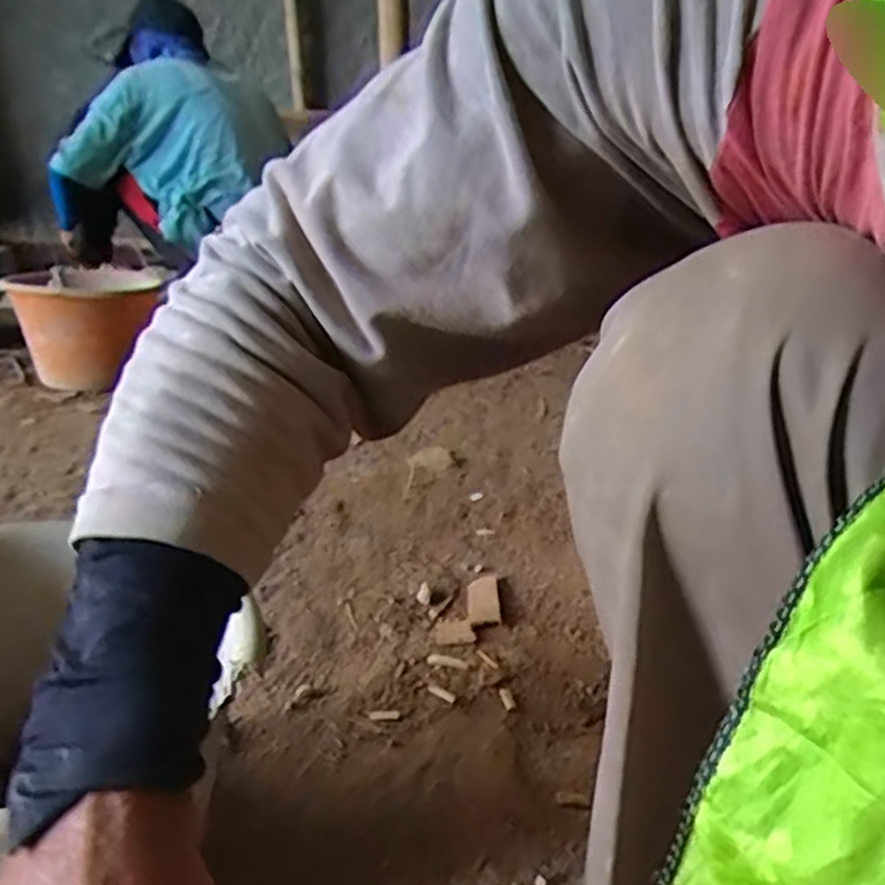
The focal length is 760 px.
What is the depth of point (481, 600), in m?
0.839
